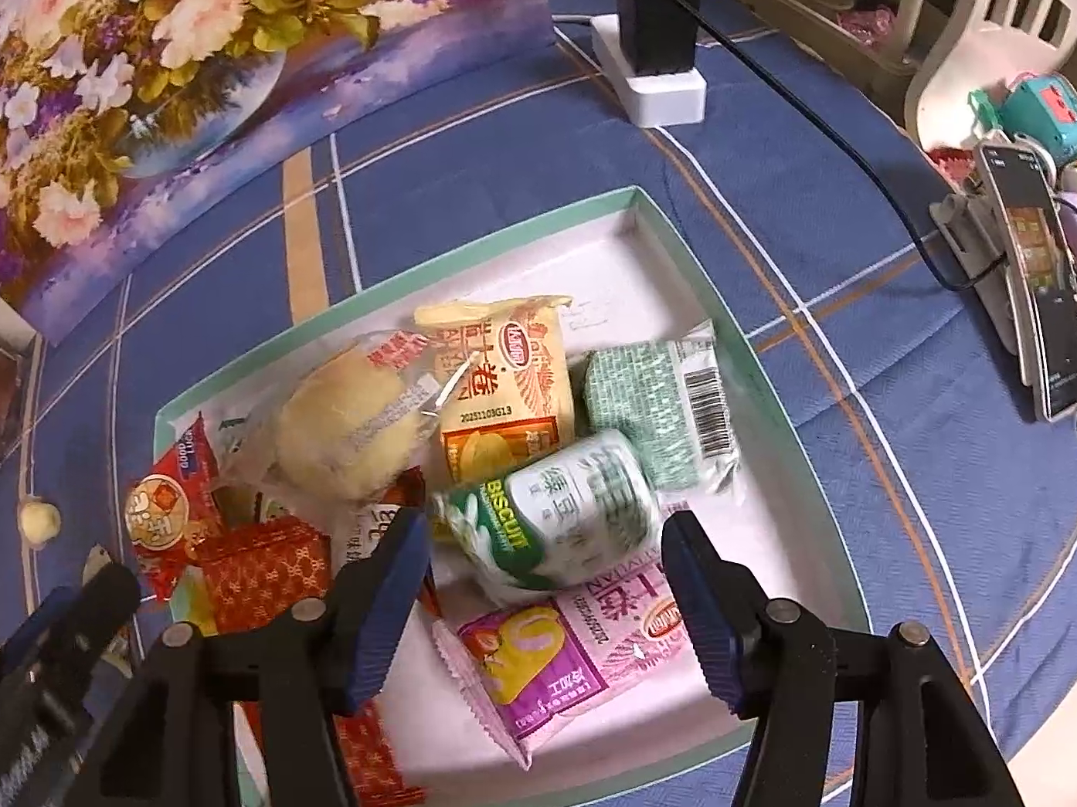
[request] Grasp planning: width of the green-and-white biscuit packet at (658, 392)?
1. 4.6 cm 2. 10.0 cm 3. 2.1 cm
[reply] 1
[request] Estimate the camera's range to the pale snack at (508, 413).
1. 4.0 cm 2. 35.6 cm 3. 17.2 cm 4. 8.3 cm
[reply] 3
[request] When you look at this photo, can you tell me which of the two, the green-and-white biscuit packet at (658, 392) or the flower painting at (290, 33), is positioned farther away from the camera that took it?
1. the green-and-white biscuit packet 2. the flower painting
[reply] 2
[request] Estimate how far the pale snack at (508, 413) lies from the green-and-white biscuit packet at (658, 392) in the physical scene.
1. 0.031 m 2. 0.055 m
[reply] 2
